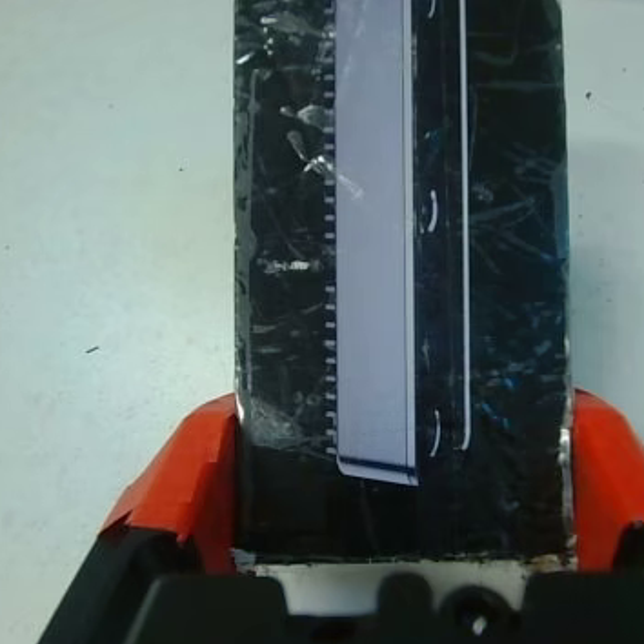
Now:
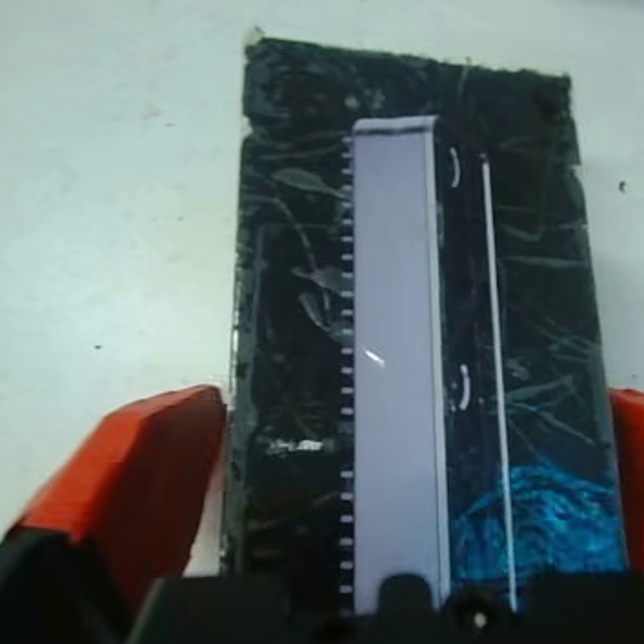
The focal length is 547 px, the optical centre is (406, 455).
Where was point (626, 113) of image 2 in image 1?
[594, 50]
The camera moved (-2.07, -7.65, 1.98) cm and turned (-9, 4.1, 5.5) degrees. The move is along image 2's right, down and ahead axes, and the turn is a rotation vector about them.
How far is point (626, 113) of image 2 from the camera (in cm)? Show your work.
In image 1: (594, 50)
Lens distortion: small
Corrected for the turn = (594, 50) rotated by (9, -4.1, -5.5) degrees = (527, -108)
Parallax in y = -108 - 113 = -221 px
Pixels from centre = -108 - 455 = -563 px
Depth = (focal length * move down - pixels from centre * move ahead) / parallax = (547 * (-7.65) - (-563) * 1.98) / (-221) = (-4184.55 - (-1114.74)) / (-221) = -3069.81 / (-221) = 13.9 cm
